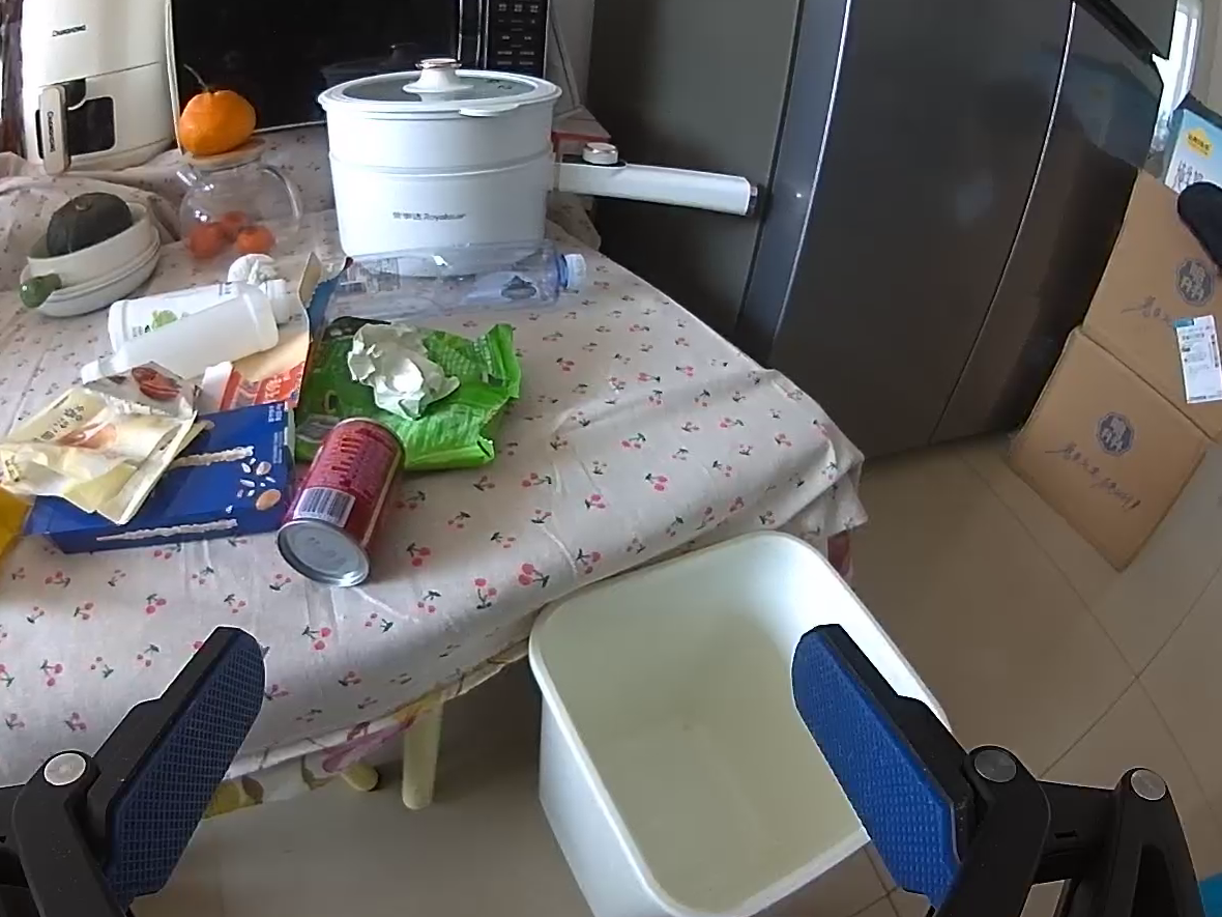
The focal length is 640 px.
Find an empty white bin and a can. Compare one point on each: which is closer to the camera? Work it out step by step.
Empty white bin: pixel (691, 725), depth ≈ 51.2 cm
Can: pixel (341, 498), depth ≈ 30.8 cm
Depths: 30.8 < 51.2
Closer to the camera: can
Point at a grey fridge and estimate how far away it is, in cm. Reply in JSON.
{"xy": [940, 83], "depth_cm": 47.2}
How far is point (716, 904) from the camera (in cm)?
24.5
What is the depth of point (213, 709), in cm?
8.7
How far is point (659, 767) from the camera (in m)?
0.48
